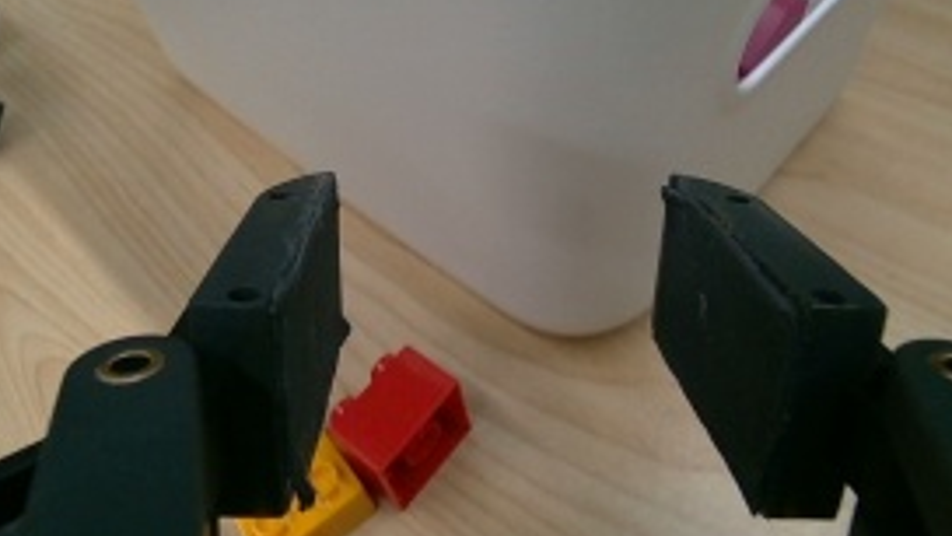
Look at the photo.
Side to side, the width of the red brick is about 1.3 in.
Measured from the camera, the red brick is 7.6 in away.
